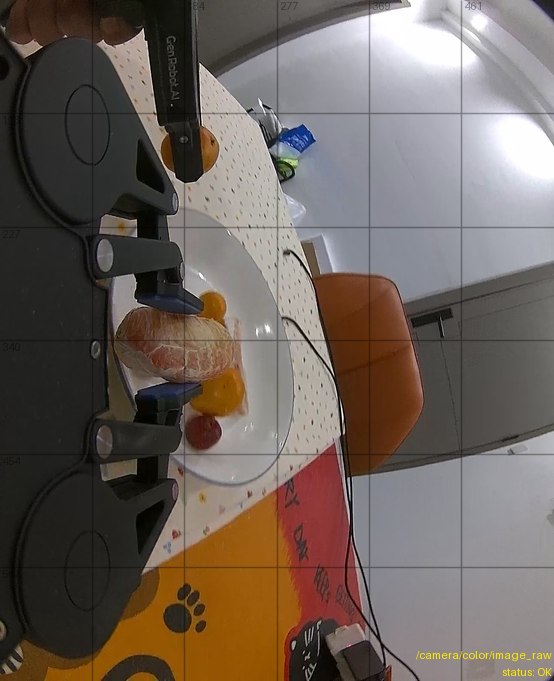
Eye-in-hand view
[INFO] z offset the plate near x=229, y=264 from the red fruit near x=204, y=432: 8.1 centimeters
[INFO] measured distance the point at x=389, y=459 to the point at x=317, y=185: 169.9 centimeters
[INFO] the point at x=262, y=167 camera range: 53.6 centimeters
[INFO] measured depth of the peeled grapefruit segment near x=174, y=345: 11.8 centimeters
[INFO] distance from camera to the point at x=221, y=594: 19.6 centimeters
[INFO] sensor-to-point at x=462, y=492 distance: 106.4 centimeters
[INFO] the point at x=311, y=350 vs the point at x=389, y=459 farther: the point at x=389, y=459
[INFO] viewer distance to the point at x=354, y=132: 168.6 centimeters
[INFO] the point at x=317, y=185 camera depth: 180.9 centimeters
